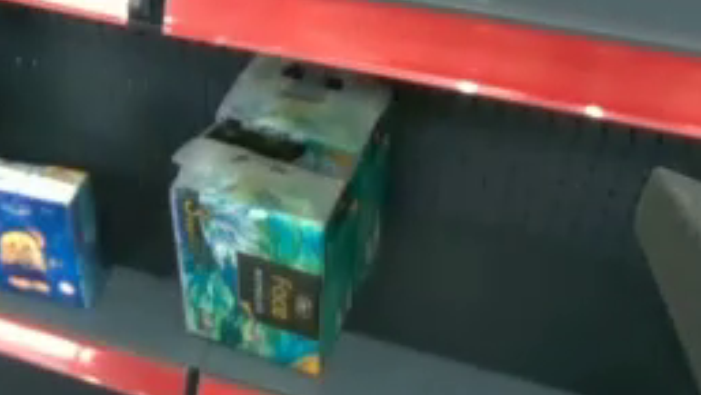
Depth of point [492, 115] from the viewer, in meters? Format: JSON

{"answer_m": 0.844}

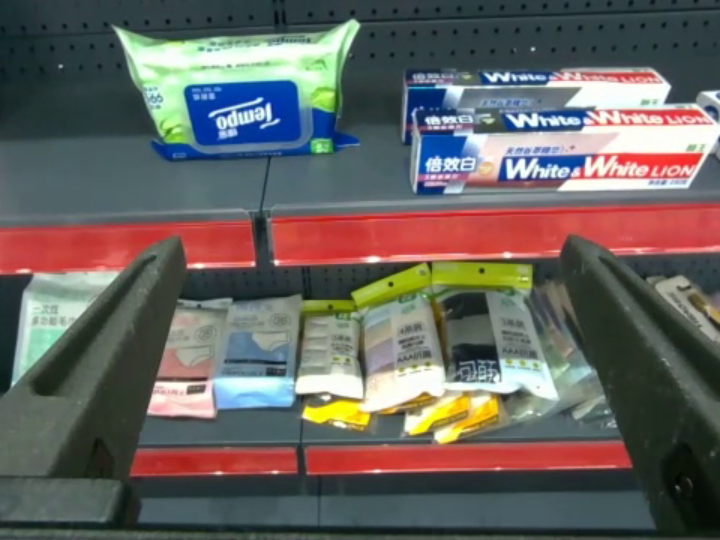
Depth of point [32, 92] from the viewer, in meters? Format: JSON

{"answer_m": 0.560}

